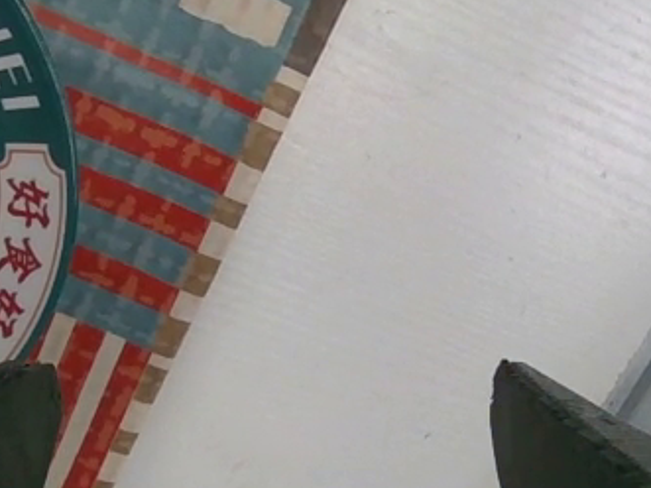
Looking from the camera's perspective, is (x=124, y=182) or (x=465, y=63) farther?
(x=465, y=63)

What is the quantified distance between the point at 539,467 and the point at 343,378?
20.7 cm

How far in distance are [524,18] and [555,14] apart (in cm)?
1.2

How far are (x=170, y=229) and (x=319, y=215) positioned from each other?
5.3cm

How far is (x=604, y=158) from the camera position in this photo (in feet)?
1.072

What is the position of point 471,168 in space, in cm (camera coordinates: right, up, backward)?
(5.1, 2.7, -31.0)

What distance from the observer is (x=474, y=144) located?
307mm

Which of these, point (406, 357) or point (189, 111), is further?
point (406, 357)

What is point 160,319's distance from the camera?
28.4cm

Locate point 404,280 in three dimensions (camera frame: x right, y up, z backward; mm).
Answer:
(29, -14, -319)

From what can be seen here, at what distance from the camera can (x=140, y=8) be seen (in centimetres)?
25.1

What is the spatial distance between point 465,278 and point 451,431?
70 millimetres

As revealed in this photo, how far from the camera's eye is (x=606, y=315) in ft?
1.173

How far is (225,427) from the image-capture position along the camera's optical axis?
319 mm

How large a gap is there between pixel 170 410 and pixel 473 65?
16.2 centimetres

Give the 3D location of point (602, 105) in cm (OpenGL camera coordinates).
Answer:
(10.0, 5.0, -31.7)

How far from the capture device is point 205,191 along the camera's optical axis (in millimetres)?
275

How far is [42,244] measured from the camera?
249 mm

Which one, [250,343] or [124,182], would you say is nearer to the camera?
[124,182]

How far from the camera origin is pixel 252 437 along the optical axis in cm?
32.4

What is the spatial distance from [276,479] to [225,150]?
139mm

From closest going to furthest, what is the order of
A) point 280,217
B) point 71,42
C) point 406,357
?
point 71,42
point 280,217
point 406,357

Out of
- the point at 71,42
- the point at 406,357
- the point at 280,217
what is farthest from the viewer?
the point at 406,357
